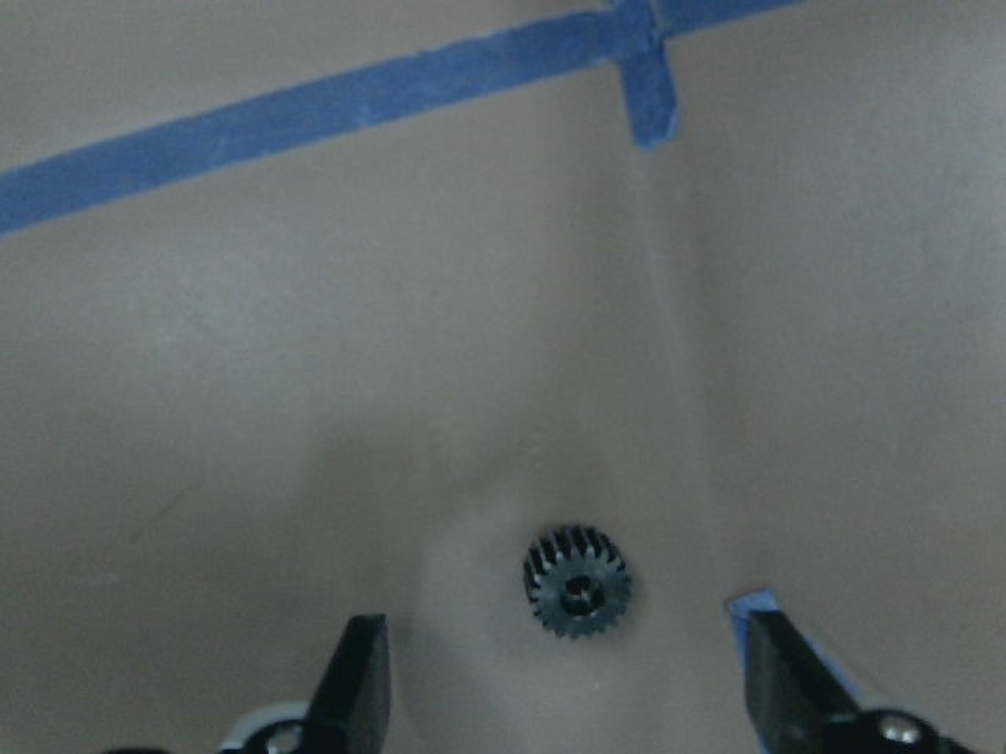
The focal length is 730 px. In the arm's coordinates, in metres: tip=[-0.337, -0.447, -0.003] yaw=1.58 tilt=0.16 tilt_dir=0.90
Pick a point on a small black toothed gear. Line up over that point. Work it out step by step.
Small black toothed gear: pixel (577, 581)
Where the gripper would land: (563, 641)
Gap right in the image ~ 0.003 m
Gap up in the image ~ 0.013 m
Image right, in the arm's axes = (cos(yaw), sin(yaw)) = (cos(1.58), sin(1.58)) = (-0.009, 1.000)
Image up, in the arm's axes = (-sin(yaw), cos(yaw)) = (-1.000, -0.009)
Move = gap right * image right + gap up * image up = 0.003 * (-0.009, 1.000) + 0.013 * (-1.000, -0.009) = (-0.013, 0.003) m
Target = tip + move = (-0.337, -0.447) + (-0.013, 0.003) = (-0.350, -0.444) m
Length of the move = sqrt((-0.013)**2 + 0.003**2) = 0.013 m
Lined up before moving (within 0.02 m)? 0.013 < 0.02, so yes
